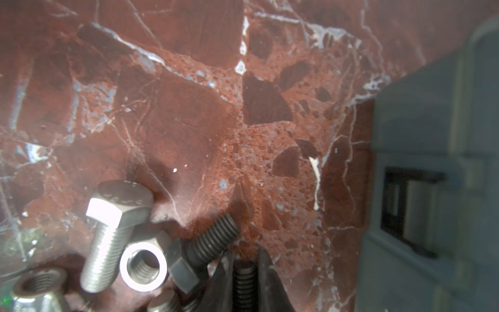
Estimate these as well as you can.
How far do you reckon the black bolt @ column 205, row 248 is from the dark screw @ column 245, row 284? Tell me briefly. Roughly 0.9 inches in a straight line.
